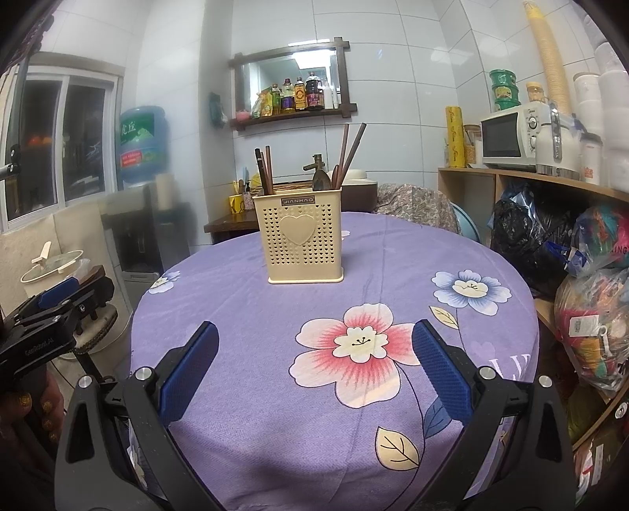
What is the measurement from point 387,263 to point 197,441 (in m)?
0.427

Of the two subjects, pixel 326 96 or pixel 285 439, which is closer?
pixel 285 439

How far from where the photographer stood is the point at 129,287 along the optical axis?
3.286 feet

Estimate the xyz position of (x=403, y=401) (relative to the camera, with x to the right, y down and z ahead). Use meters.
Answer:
(0.076, 0.129, 0.172)

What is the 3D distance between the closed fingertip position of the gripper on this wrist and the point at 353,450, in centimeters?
11.3

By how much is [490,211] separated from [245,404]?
132.9 centimetres

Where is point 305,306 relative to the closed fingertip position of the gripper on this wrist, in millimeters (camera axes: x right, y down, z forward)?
(-16, 40, 217)

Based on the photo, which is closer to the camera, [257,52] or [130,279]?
[130,279]

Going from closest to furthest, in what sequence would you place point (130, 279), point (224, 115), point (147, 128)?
point (147, 128), point (130, 279), point (224, 115)

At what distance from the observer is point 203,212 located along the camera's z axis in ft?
3.700

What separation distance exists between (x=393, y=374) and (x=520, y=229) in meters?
0.696

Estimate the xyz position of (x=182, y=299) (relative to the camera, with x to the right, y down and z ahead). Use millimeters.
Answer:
(-234, 82, 378)

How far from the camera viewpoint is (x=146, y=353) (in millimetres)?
238

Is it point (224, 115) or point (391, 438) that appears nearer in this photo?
point (391, 438)

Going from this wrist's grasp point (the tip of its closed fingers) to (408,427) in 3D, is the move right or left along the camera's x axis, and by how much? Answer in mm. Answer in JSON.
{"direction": "right", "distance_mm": 73}

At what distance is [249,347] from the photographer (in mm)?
262

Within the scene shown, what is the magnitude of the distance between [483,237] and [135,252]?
182.8 centimetres

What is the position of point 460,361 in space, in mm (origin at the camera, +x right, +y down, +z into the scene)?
(54, 40, 72)

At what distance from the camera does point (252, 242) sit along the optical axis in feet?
2.184

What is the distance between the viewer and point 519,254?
0.561 meters

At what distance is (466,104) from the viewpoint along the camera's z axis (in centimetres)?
104.6

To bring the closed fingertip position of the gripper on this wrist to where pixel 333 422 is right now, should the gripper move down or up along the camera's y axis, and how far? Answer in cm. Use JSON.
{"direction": "down", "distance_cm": 10.1}

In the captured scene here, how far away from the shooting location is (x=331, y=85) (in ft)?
3.956

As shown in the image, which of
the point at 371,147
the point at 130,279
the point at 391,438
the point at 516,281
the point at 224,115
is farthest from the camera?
the point at 371,147

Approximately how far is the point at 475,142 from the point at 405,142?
0.444 metres

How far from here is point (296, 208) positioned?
36.9 cm

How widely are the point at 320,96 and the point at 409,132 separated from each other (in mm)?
572
